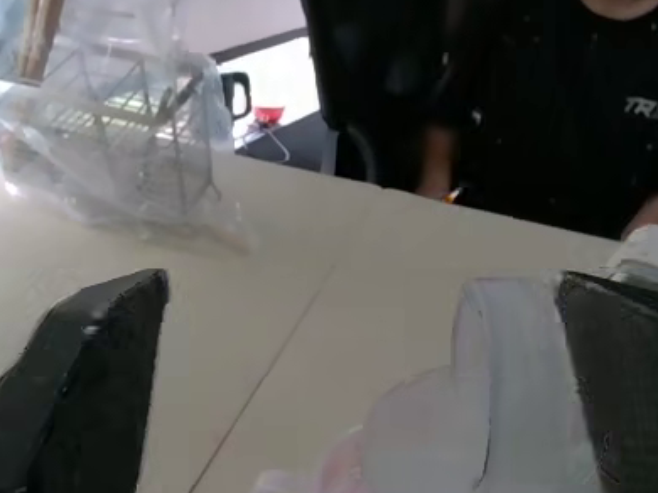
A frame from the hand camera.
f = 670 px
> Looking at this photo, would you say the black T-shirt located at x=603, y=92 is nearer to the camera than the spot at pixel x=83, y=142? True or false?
false
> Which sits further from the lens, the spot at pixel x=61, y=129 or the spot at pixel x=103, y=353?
the spot at pixel x=61, y=129
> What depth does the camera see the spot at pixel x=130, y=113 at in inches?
20.0in
